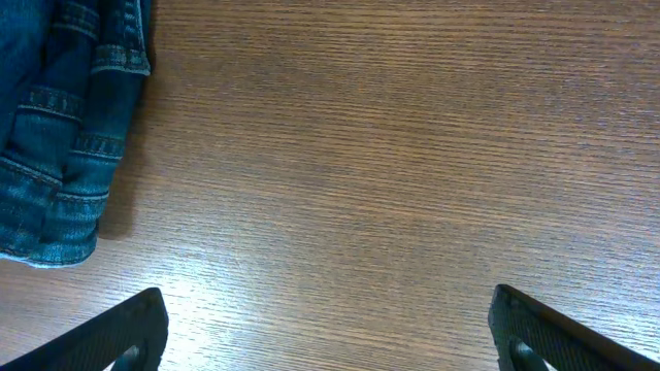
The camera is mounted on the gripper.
Q: Along the tool's pointing axis, how far past the tip is the denim at [74, 63]?
A: Roughly 98 millimetres
Q: What's the sideways correction so the jaws line up with the denim at [74, 63]?
A: Left 122 millimetres
